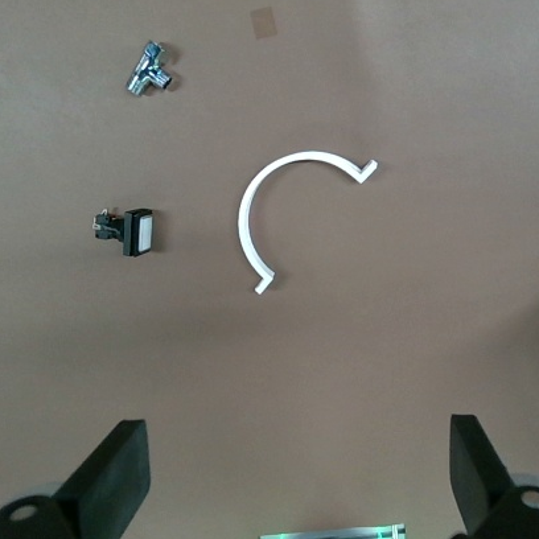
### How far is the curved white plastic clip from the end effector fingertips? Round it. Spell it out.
forty-three centimetres

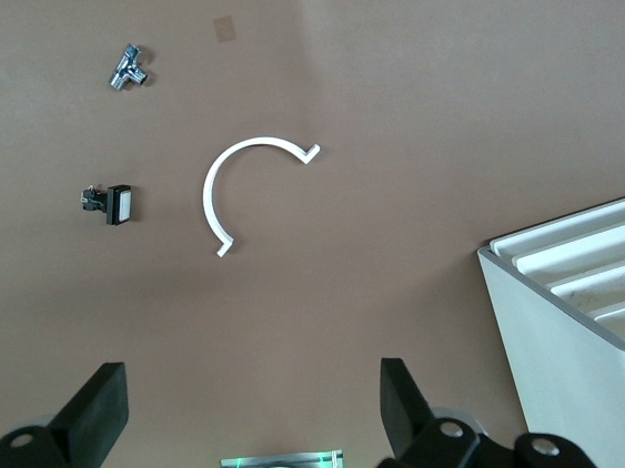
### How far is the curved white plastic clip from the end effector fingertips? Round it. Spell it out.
forty-three centimetres

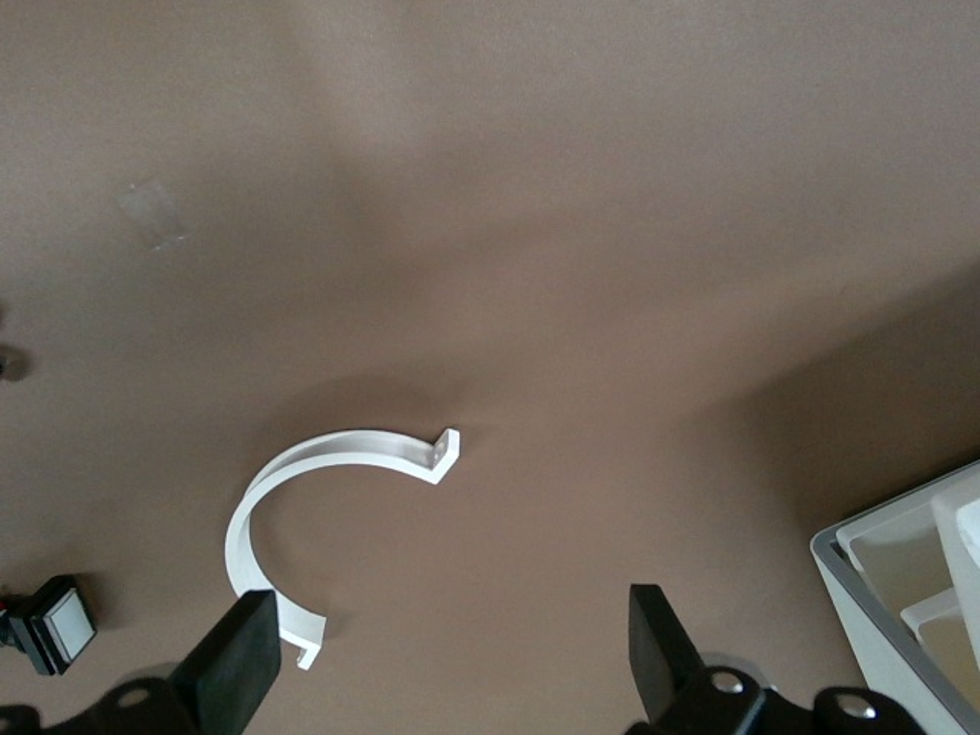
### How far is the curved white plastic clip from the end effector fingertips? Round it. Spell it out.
nineteen centimetres

